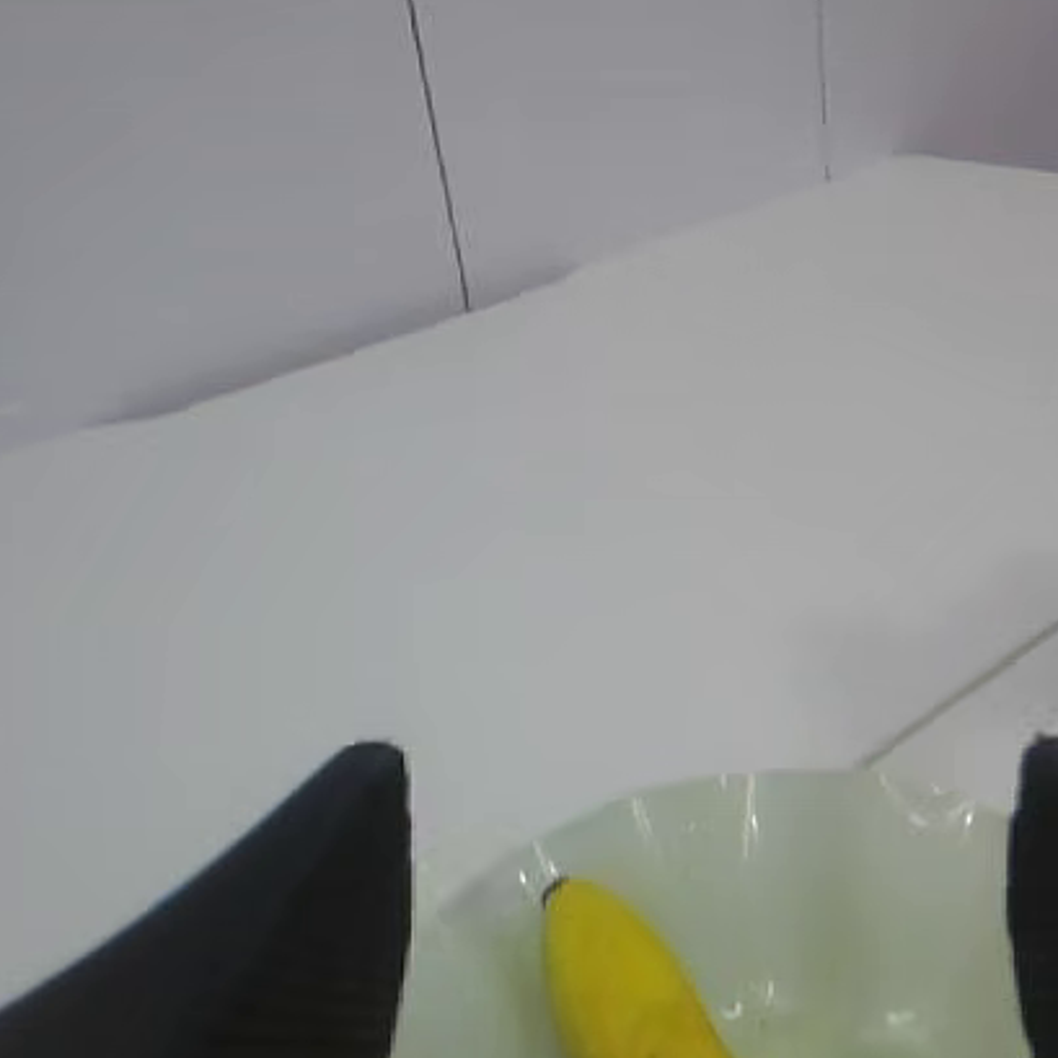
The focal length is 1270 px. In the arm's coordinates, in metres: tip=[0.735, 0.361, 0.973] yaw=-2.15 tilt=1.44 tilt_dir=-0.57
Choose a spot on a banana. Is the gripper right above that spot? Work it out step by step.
Banana: pixel (647, 1043)
Where the gripper would land: below the image
Gap right in the image ≈ -0.030 m
Gap up in the image ≈ 0.119 m
Image right, in the arm's axes = (cos(yaw), sin(yaw)) = (cos(-2.15), sin(-2.15)) = (-0.547, -0.837)
Image up, in the arm's axes = (-sin(yaw), cos(yaw)) = (0.837, -0.547)
Move = gap right × image right + gap up × image up = -0.030 × (-0.547, -0.837) + 0.119 × (0.837, -0.547) = (0.116, -0.040) m
Goal = tip + move = (0.735, 0.361) + (0.116, -0.040) = (0.851, 0.321) m
Distance to move = √(0.116² + (-0.040)²) = 0.123 m
Lined up (within 0.02 m)? 0.123 ≥ 0.02, so no
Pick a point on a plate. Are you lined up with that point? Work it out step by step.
Plate: pixel (893, 878)
Where the gripper would land: below the image
Gap right in the image ≈ 0.038 m
Gap up in the image ≈ 0.178 m
Image right, in the arm's axes = (cos(yaw), sin(yaw)) = (cos(-2.15), sin(-2.15)) = (-0.547, -0.837)
Image up, in the arm's axes = (-sin(yaw), cos(yaw)) = (0.837, -0.547)
Move = gap right × image right + gap up × image up = 0.038 × (-0.547, -0.837) + 0.178 × (0.837, -0.547) = (0.128, -0.129) m
Goal = tip + move = (0.735, 0.361) + (0.128, -0.129) = (0.863, 0.232) m
Distance to move = √(0.128² + (-0.129)²) = 0.182 m
Lined up (within 0.02 m)? 0.182 ≥ 0.02, so no
